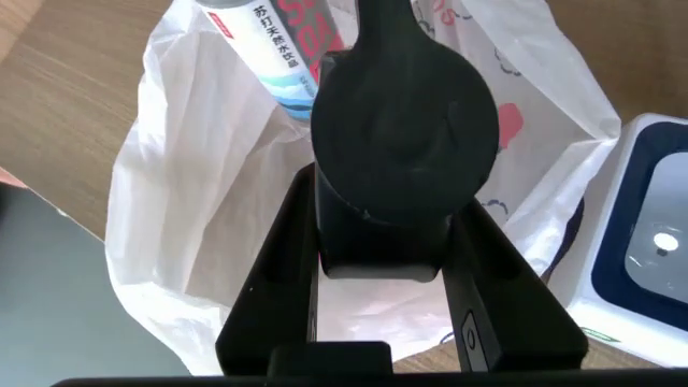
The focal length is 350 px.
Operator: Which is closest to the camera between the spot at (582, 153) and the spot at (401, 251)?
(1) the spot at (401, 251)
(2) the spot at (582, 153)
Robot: 1
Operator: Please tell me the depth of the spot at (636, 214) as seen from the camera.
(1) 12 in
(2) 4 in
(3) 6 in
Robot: 3
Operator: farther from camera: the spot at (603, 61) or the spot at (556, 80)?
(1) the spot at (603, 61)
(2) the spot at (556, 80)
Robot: 1
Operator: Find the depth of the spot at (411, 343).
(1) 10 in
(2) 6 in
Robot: 2
